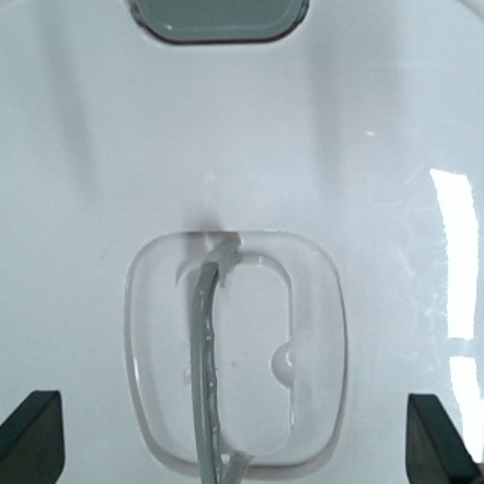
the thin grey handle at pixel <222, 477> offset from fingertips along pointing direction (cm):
8.0
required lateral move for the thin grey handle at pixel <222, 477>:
left
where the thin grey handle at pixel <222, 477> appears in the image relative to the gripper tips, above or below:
below
